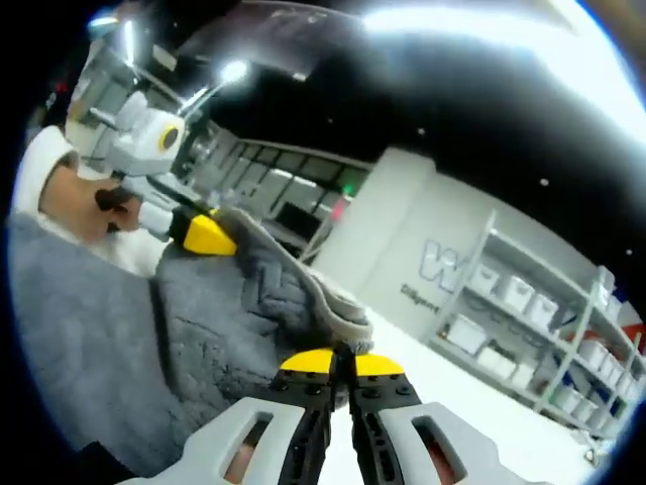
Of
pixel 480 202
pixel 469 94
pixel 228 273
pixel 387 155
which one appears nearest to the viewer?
pixel 228 273

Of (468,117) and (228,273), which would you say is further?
(468,117)

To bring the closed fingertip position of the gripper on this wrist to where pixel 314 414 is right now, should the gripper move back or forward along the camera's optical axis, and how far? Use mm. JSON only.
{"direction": "back", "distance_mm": 68}

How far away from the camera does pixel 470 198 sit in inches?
95.11

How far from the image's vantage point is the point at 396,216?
8.623ft

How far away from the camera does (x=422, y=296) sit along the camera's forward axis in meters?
2.304

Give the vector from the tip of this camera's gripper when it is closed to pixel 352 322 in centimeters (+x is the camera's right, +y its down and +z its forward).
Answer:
(-0.1, -1.0, 0.1)

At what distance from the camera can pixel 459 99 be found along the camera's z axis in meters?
1.638

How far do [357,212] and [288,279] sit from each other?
2.734m

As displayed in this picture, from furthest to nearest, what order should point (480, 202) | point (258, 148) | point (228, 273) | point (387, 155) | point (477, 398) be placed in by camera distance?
1. point (258, 148)
2. point (387, 155)
3. point (480, 202)
4. point (477, 398)
5. point (228, 273)

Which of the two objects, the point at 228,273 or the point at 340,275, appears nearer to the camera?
the point at 228,273

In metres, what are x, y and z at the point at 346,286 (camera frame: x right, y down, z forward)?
(0.131, 0.450, 2.651)

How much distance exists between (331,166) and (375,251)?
2.260m

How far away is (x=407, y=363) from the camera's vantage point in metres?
0.451

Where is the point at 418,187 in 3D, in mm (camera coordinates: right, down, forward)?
(1094, -839, 2624)

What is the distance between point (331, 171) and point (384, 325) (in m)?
3.736

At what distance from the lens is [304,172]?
4.214 meters

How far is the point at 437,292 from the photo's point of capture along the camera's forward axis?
2249 millimetres

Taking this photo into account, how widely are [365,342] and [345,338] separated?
1.3cm

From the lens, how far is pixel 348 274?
2666mm

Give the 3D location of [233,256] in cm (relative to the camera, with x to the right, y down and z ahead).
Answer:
(-8.9, 0.5, 17.0)

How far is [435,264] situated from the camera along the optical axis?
2.339 meters

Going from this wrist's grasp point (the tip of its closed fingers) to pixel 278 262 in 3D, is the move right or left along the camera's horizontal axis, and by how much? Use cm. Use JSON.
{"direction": "left", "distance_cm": 5.5}

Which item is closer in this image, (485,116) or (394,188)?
(485,116)

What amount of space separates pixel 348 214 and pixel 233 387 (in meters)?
2.821

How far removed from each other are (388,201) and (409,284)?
1.104m

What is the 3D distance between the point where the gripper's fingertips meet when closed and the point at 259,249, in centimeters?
9.9
